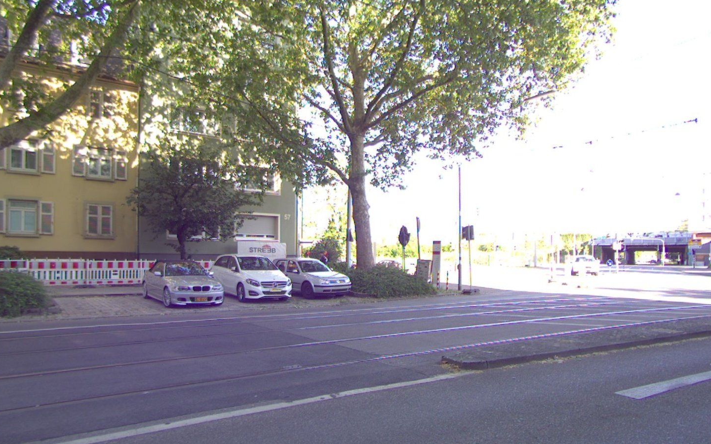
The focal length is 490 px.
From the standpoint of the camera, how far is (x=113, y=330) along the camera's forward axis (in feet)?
27.6

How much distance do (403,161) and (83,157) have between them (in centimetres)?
1629

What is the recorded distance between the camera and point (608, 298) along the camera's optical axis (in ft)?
55.6

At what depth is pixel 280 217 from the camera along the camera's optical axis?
30749 mm

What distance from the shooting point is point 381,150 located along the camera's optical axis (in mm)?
25573

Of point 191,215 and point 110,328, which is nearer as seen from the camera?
point 110,328

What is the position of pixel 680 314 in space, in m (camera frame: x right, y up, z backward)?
(7.91, -2.20, -12.54)

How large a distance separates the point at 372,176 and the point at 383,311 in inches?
553

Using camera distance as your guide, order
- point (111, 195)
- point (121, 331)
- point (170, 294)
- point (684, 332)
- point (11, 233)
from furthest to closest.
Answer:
1. point (111, 195)
2. point (11, 233)
3. point (170, 294)
4. point (684, 332)
5. point (121, 331)

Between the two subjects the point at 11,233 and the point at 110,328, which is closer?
the point at 110,328

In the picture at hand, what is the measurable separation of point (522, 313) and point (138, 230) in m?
20.5

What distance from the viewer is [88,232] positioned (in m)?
24.2

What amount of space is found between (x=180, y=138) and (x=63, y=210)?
23.5 feet

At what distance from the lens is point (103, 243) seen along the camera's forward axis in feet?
80.6

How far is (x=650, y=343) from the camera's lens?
27.5 ft

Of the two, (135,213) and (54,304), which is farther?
(135,213)

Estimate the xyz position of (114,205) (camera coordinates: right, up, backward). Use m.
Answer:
(-12.88, 0.87, -25.04)

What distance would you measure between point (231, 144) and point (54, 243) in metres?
10.1

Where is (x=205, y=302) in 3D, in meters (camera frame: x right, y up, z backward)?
(-4.74, -2.42, -14.85)

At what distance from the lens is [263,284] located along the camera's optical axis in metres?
15.8

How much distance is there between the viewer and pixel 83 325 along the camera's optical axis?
8.83 m

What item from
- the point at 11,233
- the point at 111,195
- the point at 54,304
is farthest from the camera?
the point at 111,195

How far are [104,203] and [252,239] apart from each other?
8274 millimetres
